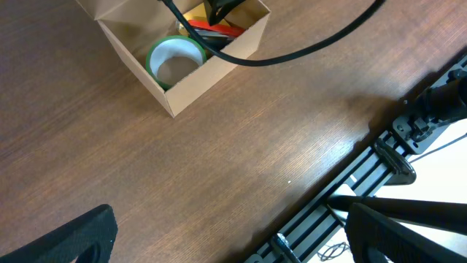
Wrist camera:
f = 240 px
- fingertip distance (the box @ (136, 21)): 35.7 centimetres
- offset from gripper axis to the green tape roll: left 9.1 centimetres; up 2.9 centimetres
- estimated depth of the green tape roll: 37.4 centimetres
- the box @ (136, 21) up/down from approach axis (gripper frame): up 6.5 centimetres
